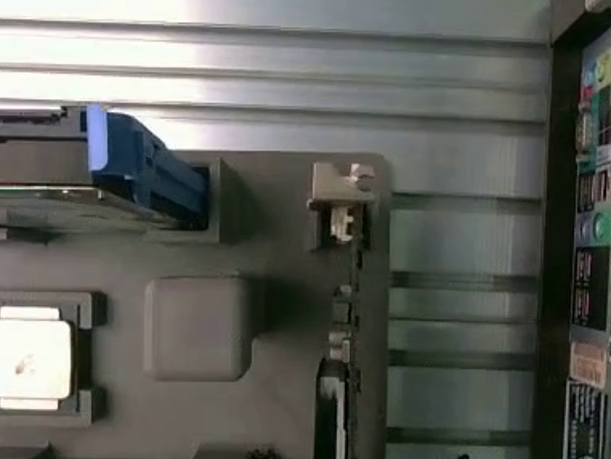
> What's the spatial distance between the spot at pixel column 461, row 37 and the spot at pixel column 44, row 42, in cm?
About 21.2cm, straight-line.
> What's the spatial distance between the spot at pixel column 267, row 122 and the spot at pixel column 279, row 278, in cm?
About 7.9cm, straight-line.
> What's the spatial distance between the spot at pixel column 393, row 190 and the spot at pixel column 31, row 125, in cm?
About 19.0cm, straight-line.
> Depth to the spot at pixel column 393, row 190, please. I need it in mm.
Depth: 322mm.
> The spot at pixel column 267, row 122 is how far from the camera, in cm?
Depth: 32.8cm.
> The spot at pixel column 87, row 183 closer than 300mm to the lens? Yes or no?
Yes.
